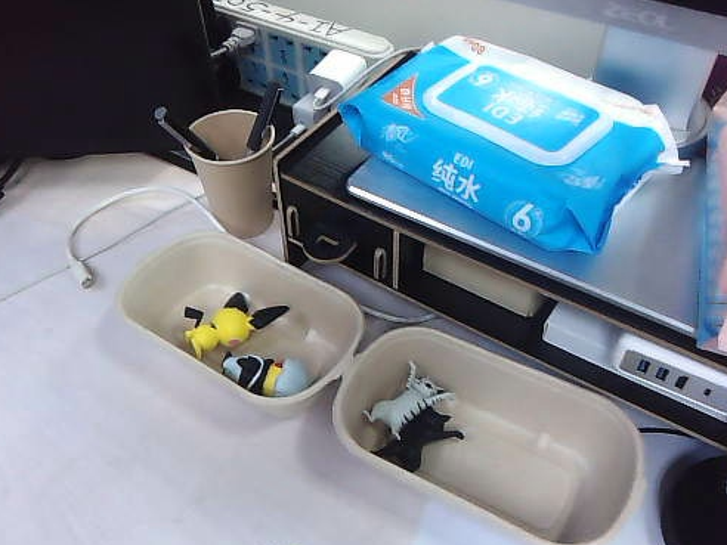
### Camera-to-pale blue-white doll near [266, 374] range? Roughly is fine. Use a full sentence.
In this image, the depth of the pale blue-white doll near [266, 374] is roughly 46 centimeters.

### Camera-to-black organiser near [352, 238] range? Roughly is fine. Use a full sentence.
In this image, the depth of the black organiser near [352, 238] is roughly 50 centimeters.

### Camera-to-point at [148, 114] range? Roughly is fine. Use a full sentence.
In this image, the depth of the point at [148, 114] is roughly 60 centimeters.

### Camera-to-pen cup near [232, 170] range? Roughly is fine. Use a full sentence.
In this image, the depth of the pen cup near [232, 170] is roughly 55 centimeters.

